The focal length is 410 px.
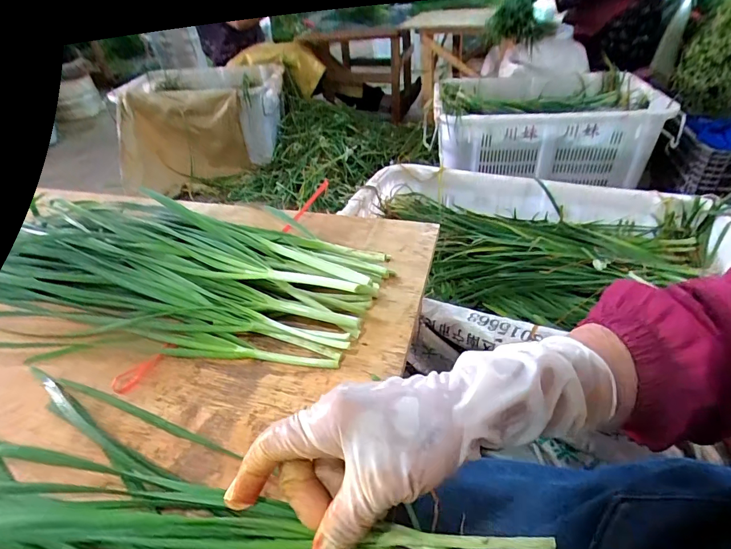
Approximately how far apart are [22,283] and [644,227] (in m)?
0.947

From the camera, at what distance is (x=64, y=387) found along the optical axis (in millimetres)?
310

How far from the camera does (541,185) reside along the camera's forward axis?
0.850 meters

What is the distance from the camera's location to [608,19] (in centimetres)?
123.6

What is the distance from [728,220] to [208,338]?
2.699ft

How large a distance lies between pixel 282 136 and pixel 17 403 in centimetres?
147.4

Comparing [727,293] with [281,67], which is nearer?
[727,293]

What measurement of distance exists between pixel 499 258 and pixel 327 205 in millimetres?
841

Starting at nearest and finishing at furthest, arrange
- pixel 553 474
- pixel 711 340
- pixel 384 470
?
1. pixel 384 470
2. pixel 711 340
3. pixel 553 474

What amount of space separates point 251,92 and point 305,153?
0.912ft

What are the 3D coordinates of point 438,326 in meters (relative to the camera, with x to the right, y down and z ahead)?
(0.100, 0.071, 0.565)

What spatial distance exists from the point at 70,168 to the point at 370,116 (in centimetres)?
126.6

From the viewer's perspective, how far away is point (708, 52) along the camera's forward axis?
3.844 feet

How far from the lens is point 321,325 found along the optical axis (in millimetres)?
339

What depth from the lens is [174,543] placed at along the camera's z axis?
20.5 centimetres

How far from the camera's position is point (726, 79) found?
1179mm

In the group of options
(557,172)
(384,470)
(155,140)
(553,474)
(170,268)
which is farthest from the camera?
(155,140)

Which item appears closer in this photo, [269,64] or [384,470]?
[384,470]

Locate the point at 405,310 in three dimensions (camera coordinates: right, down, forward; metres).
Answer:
(0.035, 0.032, 0.362)

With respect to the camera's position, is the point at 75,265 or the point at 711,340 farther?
the point at 75,265

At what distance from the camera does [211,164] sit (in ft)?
5.295

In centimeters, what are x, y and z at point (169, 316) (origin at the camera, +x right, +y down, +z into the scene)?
(-16.4, 3.5, 34.6)

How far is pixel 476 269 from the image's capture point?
76.5cm
